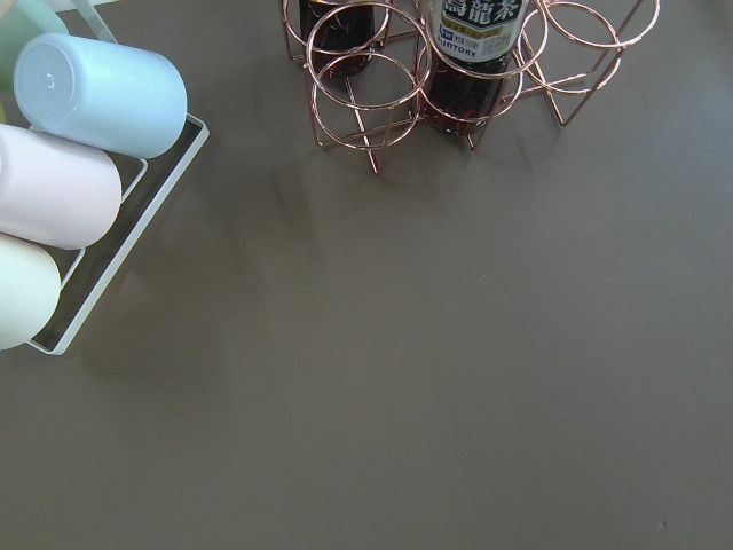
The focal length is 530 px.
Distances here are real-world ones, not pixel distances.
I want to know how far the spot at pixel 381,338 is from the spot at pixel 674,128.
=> 335 mm.
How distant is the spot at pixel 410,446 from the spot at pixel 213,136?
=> 316 mm.
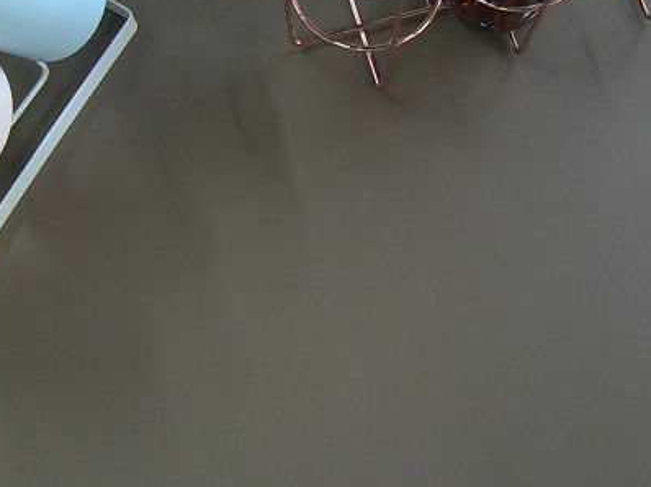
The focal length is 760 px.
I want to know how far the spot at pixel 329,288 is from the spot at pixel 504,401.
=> 118 mm.
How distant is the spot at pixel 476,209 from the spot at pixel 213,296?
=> 163 mm.
